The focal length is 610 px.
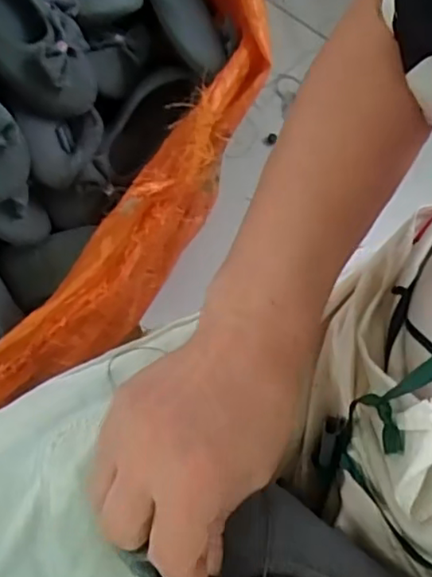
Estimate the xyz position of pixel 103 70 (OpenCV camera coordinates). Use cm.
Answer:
(-13.1, -25.2, 69.9)

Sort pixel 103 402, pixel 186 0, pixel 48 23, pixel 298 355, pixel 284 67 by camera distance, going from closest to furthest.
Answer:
pixel 298 355 → pixel 103 402 → pixel 48 23 → pixel 186 0 → pixel 284 67

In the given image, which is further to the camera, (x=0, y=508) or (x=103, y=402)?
(x=103, y=402)

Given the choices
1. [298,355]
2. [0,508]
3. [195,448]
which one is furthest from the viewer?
[0,508]

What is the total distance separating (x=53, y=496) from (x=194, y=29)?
515 mm

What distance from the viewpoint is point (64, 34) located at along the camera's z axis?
1.981 ft

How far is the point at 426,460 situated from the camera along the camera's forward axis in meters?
0.26

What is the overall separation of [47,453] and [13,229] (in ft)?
1.10

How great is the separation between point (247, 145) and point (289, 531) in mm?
763

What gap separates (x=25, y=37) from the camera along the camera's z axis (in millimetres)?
594

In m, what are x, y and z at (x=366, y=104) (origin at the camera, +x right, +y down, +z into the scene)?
(0.075, -0.092, 0.311)

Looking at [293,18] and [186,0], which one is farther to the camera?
[293,18]

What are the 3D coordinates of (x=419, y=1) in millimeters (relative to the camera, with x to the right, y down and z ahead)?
(95, -135, 293)

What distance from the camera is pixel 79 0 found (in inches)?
25.94

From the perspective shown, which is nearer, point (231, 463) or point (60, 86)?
point (231, 463)

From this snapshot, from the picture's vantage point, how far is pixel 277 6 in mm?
1143

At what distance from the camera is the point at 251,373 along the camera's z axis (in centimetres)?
27.7

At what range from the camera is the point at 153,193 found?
559 mm

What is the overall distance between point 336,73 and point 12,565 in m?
0.32

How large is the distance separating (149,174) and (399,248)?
295mm

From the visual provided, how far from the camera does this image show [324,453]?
365 mm

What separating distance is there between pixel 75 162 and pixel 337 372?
0.38 m

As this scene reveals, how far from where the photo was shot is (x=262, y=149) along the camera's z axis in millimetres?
990
